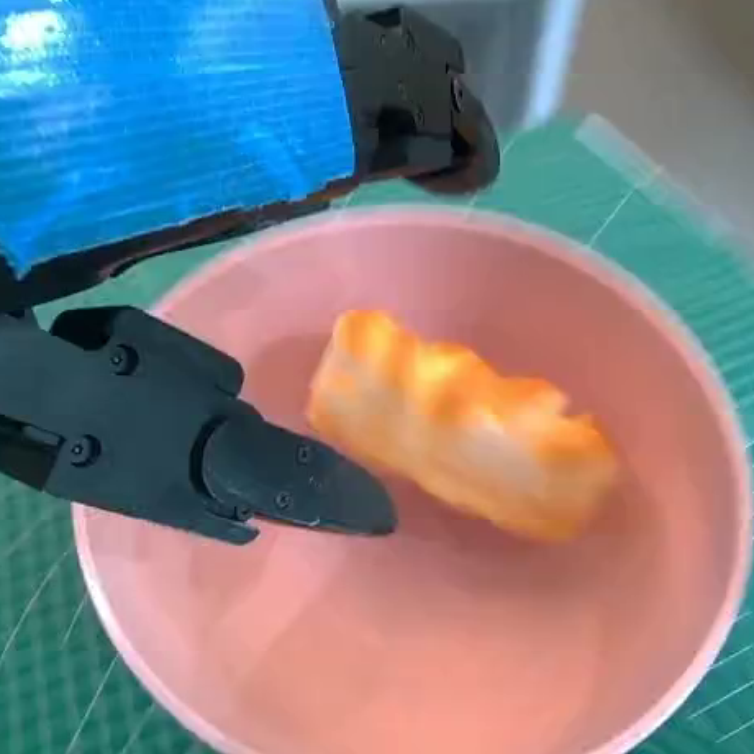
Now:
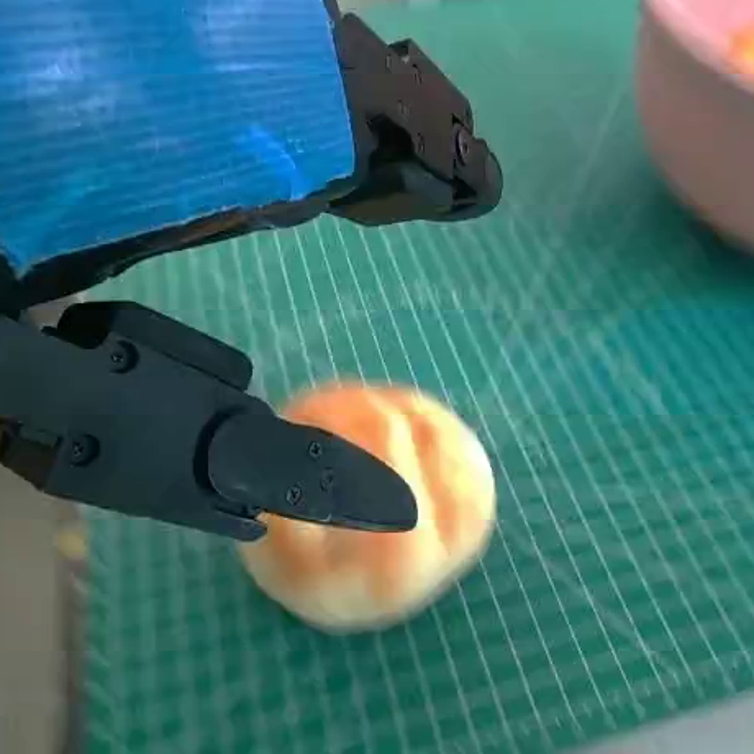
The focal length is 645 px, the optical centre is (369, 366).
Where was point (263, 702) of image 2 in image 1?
out of view
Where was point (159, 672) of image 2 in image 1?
out of view
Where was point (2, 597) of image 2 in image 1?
out of view
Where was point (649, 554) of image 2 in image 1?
out of view
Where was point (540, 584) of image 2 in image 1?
out of view
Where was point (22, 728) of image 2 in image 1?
out of view
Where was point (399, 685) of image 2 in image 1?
out of view
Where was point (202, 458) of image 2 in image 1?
on the gripper
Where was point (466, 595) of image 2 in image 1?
out of view
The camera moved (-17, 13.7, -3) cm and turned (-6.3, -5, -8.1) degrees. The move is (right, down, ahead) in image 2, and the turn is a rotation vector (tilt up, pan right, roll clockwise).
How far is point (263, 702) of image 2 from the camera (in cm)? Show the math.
Same point in image 1: out of view, so can't triangulate
Depth ≈ 18.0 cm
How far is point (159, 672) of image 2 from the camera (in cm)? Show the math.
Same point in image 1: out of view, so can't triangulate
Depth ≈ 18.4 cm
